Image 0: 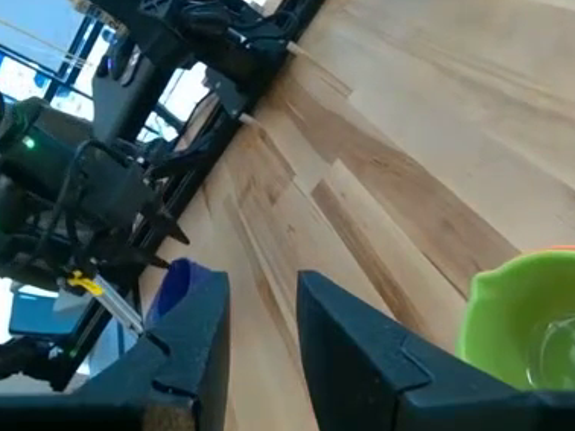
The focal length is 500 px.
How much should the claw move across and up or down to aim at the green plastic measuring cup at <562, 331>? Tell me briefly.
Just 6.3 inches right and 3.5 inches down.
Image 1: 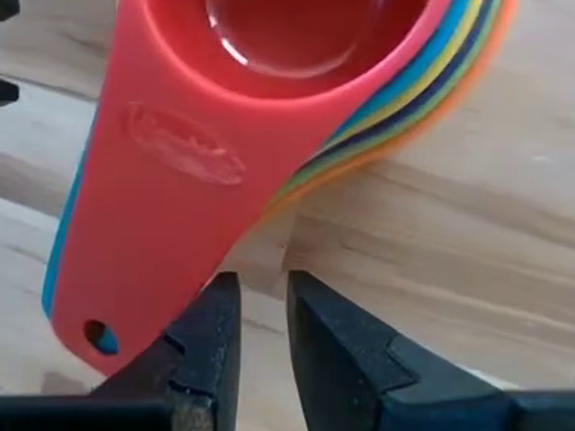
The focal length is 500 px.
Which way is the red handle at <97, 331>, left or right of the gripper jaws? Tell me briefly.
Going by the photo, left.
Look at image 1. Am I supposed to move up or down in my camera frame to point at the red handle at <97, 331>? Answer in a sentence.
Move the hand down.
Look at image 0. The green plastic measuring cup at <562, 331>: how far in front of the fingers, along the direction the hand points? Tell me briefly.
4.4 inches or so.
